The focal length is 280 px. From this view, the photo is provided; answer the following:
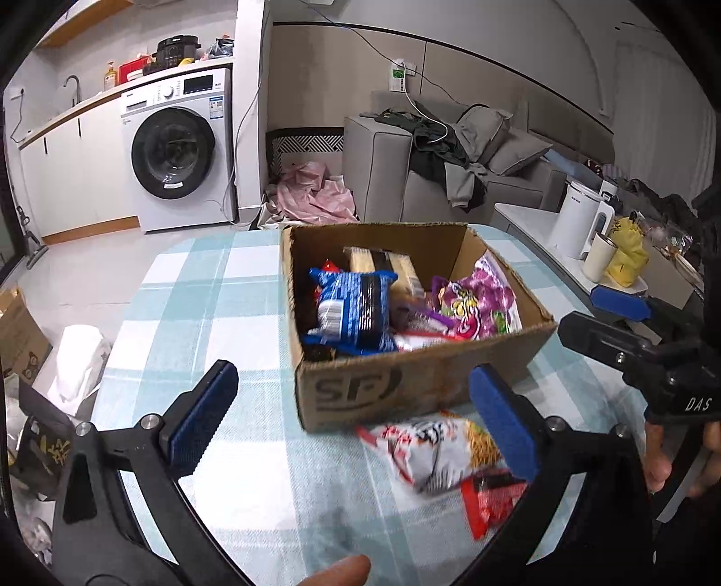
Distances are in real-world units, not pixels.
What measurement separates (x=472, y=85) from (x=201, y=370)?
2298mm

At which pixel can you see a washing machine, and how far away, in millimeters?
(180, 149), 1110 millimeters

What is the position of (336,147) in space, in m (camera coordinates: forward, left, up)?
(1.753, 0.117, 0.932)

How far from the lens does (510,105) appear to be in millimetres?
1662

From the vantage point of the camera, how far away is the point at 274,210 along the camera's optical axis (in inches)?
55.26

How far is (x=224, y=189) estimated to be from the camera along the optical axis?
1252 mm

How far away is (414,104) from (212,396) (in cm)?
169.8

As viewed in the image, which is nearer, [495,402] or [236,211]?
[495,402]

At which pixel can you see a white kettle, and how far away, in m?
(575, 217), 0.641 m

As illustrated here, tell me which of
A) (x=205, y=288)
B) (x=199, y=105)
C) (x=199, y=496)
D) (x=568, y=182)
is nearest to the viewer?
(x=199, y=496)

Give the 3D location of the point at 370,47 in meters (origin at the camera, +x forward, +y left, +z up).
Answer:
(1.332, -0.113, 1.539)

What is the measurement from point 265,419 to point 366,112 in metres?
1.819

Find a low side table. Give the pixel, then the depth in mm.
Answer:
(532, 221), 876 mm

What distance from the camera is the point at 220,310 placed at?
0.300m

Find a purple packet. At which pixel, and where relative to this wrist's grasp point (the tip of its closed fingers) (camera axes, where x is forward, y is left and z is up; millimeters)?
(482, 302), offset (79, -106, 18)

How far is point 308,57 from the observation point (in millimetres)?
1325

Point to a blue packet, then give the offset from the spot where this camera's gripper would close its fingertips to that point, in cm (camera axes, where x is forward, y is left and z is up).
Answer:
(352,311), offset (4.4, 0.1, 1.7)

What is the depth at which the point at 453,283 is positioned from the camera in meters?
0.241

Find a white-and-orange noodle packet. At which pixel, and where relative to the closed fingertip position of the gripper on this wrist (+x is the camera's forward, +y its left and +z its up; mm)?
(433,451), offset (11, -49, -68)

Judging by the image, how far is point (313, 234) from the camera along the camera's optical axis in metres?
0.259

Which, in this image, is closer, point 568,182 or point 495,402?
point 495,402

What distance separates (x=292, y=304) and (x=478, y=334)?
0.478ft

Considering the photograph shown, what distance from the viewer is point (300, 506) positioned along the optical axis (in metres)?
0.150
